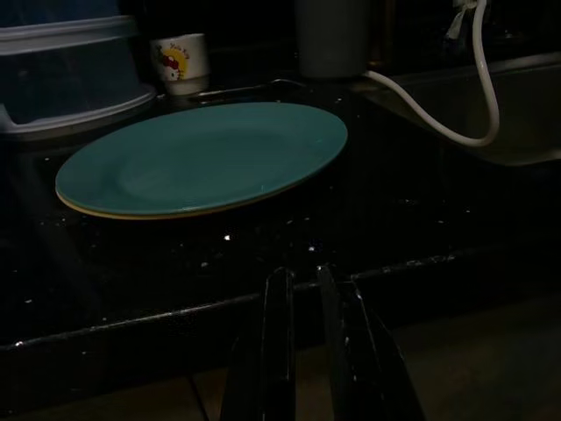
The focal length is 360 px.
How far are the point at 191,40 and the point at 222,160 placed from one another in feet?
1.066

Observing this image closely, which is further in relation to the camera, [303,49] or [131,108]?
[303,49]

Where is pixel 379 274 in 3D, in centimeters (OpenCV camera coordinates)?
(4.5, 3.0, 16.9)

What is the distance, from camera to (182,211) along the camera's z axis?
0.640ft

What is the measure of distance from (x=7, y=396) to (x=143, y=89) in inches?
17.72

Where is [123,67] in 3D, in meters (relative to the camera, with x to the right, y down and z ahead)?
(-0.230, -0.204, 0.498)

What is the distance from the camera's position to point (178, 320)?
15.9 cm

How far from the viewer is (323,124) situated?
298 millimetres

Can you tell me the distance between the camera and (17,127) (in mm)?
421

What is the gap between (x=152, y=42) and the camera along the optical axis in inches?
20.87

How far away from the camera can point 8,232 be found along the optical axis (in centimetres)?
23.4

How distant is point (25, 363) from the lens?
0.156 meters

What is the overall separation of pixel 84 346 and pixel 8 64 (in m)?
0.413

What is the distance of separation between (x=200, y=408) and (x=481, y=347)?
0.649ft

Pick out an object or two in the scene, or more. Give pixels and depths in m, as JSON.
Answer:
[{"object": "plate", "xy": [206, 158], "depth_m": 0.303}]

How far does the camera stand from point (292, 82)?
0.527 meters

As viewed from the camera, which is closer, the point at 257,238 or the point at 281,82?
the point at 257,238

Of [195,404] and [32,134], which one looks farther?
[32,134]
